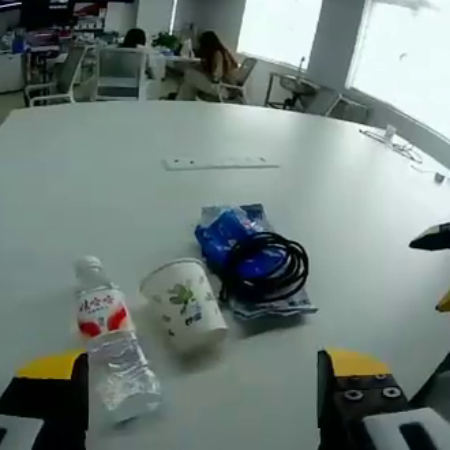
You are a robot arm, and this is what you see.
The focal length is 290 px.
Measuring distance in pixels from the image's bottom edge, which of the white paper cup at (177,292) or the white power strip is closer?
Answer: The white paper cup
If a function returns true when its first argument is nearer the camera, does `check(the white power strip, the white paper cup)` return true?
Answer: No
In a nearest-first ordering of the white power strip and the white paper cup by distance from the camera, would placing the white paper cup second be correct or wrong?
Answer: Wrong
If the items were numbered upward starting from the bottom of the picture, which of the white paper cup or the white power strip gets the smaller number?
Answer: The white paper cup
